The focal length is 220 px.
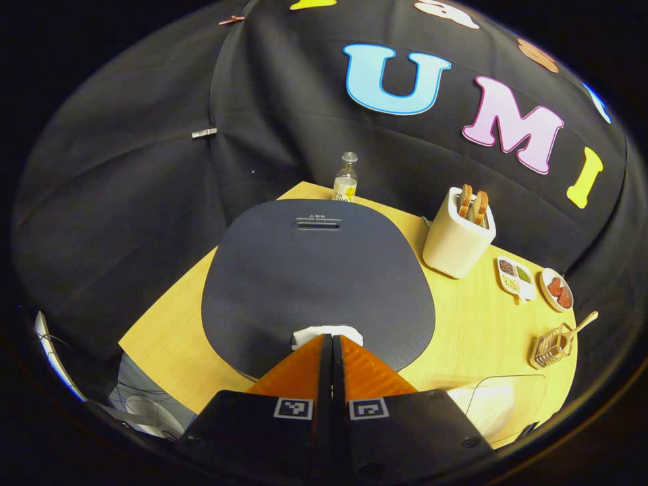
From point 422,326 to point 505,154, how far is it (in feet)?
2.29

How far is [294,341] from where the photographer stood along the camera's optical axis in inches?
5.94

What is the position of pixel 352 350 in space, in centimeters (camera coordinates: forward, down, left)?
(11.9, 7.5, -1.6)

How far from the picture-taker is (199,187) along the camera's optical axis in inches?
30.75

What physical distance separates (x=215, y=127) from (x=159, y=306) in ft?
2.51

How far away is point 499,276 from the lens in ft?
1.53

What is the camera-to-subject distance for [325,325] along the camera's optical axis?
16.7cm

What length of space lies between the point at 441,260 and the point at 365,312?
0.36 meters

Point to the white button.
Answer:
(344, 331)

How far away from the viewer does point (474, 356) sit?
0.944 feet

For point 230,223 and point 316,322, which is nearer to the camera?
point 316,322

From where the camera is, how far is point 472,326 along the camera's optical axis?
0.35m

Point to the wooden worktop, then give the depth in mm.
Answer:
(474, 331), 336 mm

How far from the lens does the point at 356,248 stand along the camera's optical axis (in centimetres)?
23.1

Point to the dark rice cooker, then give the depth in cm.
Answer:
(314,277), 20.0 cm

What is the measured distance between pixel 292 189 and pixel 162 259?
640mm

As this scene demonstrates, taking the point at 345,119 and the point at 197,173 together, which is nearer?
the point at 345,119

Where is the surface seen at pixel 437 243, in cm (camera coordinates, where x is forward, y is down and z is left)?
(45.2, 0.0, -25.6)

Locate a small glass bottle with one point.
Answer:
(345,177)

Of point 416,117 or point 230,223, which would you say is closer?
point 416,117

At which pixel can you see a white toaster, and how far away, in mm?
(458, 236), 397 mm

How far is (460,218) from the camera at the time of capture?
39.0 centimetres
